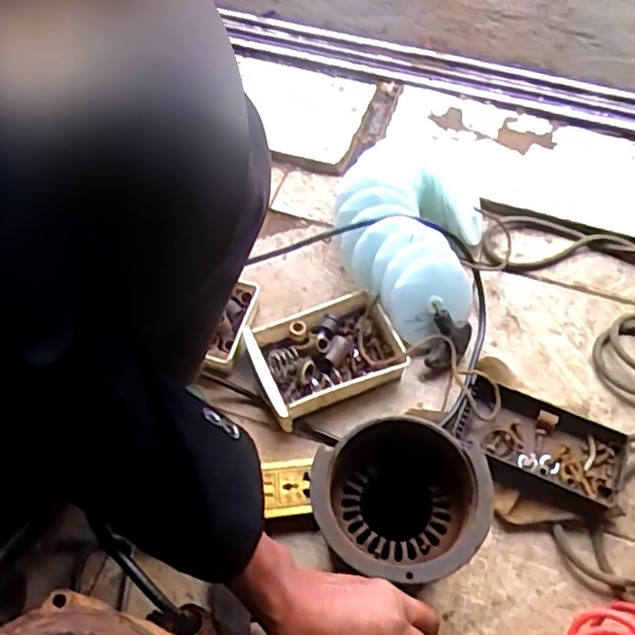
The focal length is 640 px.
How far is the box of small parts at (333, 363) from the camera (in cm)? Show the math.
Edge pixels: (257, 384), (390, 322)
Actual size ≈ 17.7 cm
Size in the image = √((390 − 257)² + (384 − 322)²) = 147 px
Depth = focal length × actual size / size in the image = 640 × 17.7 / 147 = 77.1 cm
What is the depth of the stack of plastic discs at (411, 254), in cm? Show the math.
Edge pixels: (353, 191), (458, 324)
Actual size ≈ 21.5 cm
Size in the image = √((458 − 353)² + (324 − 191)²) = 169 px
Depth = focal length × actual size / size in the image = 640 × 21.5 / 169 = 81.4 cm
